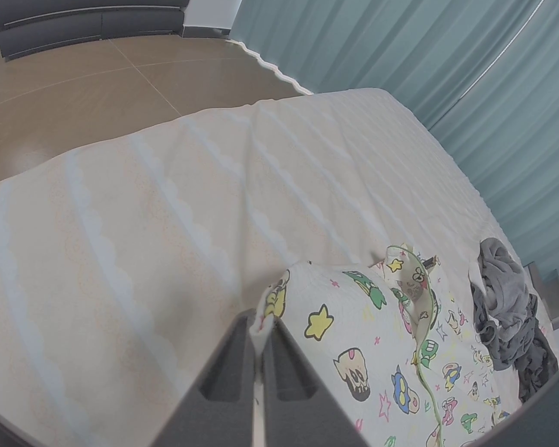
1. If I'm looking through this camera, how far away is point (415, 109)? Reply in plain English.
1.132 m.
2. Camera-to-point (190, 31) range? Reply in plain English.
That's 1.215 m.
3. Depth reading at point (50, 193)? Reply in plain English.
0.136 m.
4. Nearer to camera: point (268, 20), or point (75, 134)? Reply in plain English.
Point (75, 134).
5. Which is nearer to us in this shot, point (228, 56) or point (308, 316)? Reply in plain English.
The closer one is point (308, 316).
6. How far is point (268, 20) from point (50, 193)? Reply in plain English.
~1.897 m
